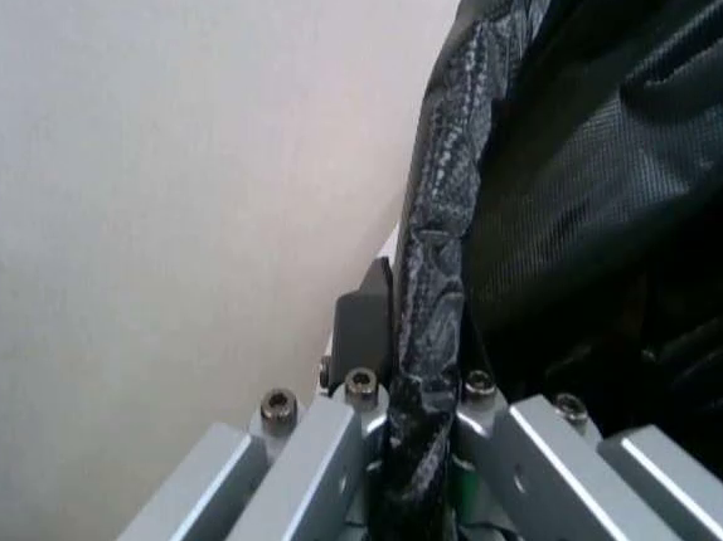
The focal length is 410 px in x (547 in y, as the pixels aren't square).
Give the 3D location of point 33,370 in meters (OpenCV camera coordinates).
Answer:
(-0.313, 0.072, 0.381)

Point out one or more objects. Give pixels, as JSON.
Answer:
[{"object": "bag", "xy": [427, 332]}]

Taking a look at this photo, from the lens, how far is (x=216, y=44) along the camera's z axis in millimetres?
331

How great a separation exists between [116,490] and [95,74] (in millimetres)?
305

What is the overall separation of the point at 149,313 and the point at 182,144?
0.123m

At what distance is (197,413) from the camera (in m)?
0.401

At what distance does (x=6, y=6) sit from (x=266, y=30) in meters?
0.199

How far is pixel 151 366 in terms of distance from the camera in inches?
15.25

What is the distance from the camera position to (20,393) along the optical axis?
15.16 inches

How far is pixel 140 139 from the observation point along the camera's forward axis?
0.343 m

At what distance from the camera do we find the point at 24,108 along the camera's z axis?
332 mm

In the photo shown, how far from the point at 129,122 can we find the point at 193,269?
0.347ft

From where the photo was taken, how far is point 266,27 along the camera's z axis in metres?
0.331

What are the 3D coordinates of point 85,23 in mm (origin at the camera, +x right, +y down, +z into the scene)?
(-219, -147, 322)

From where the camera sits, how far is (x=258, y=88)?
1.117 ft
